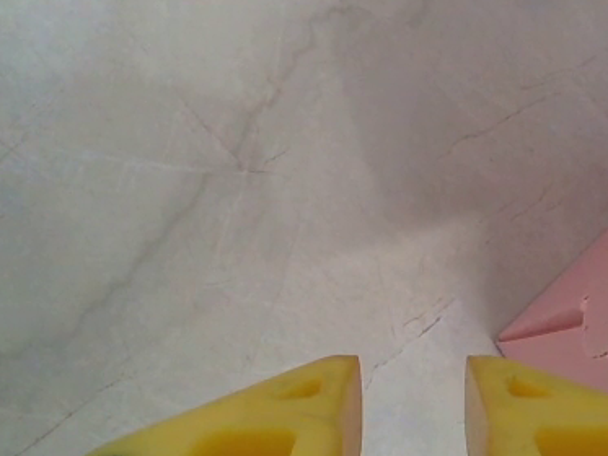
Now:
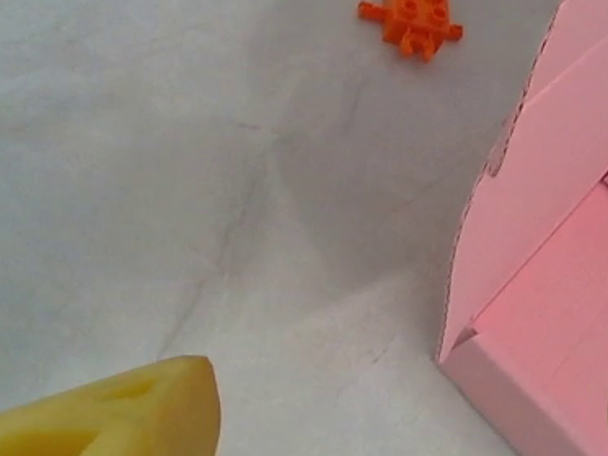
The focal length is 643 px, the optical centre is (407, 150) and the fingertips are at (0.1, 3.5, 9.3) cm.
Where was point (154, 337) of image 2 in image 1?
[127, 240]
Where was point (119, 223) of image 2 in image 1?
[101, 62]
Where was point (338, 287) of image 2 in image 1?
[388, 222]
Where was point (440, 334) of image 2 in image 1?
[512, 317]
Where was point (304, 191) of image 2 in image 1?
[359, 83]
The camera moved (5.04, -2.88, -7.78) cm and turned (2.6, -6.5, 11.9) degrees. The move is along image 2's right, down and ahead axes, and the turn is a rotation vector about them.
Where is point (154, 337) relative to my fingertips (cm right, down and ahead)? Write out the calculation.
Match in image 1: (127, 240)
Lens distortion: small
Without the rotation = (127, 240) rotated by (-2.6, 6.5, -11.9) degrees = (234, 313)
Shift in x = 234 - 154 = 80 px
Pixels from centre = 234 - 407 = -173 px
Depth = (focal length * move right - pixels from centre * move ahead) / shift = (643 * 5.04 - (-173) * (-7.78)) / 80 = (3240.72 - 1345.94) / 80 = 1894.78 / 80 = 23.7 cm
Right of the camera ≈ -9.4 cm
Down from the camera ≈ 7.0 cm
From the fingertips = (right, down, depth) - fingertips = (-9.4, 7.0, 23.7) - (0.1, 3.5, 9.3) = (-9.5, 3.5, 14.4) cm
Would closing now pinch that exact spot? no
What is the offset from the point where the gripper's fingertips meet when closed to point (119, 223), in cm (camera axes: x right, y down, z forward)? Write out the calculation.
Match in image 1: (101, 62)
Lens distortion: small
Without the rotation = (101, 62) rotated by (-2.6, 6.5, -11.9) degrees = (179, 149)
Shift in y = 149 - 223 = -74 px
Pixels from centre = 149 - 150 = -1 px
Depth = (focal length * move down - pixels from centre * move ahead) / shift = (643 * (-2.88) - (-1) * (-7.78)) / (-74) = (-1851.84 - 7.78) / (-74) = -1859.62 / (-74) = 25.1 cm
Right of the camera = (x - centre x) * depth / focal length = (119 - 407) * 25.1 / 643 = -11.2 cm
Down from the camera = (y - centre y) * depth / focal length = (223 - 150) * 25.1 / 643 = 2.8 cm
From the fingertips = (right, down, depth) - fingertips = (-11.2, 2.8, 25.1) - (0.1, 3.5, 9.3) = (-11.3, -0.7, 15.8) cm
Would closing now pinch that exact spot? no
